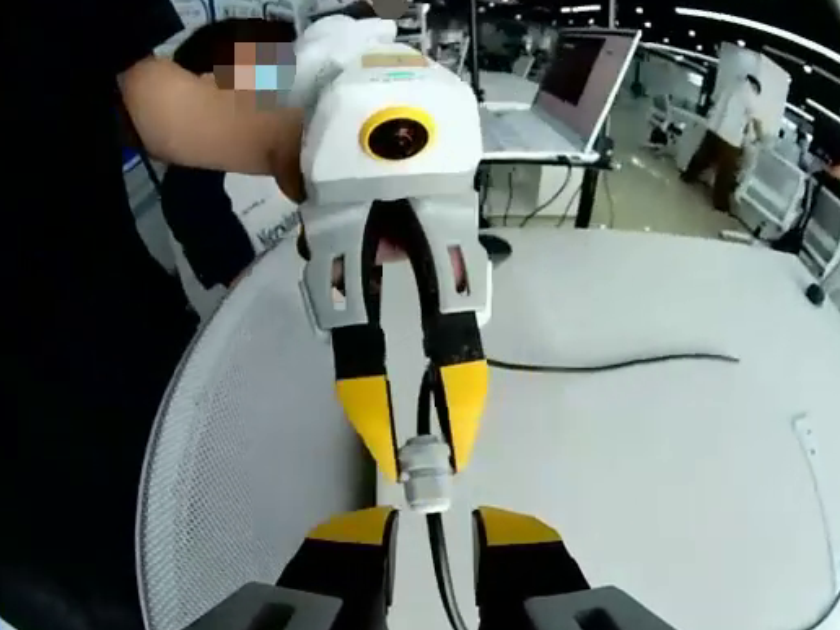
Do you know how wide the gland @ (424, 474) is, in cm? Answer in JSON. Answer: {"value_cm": 2.1}
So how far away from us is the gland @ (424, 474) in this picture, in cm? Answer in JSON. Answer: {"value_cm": 13.2}
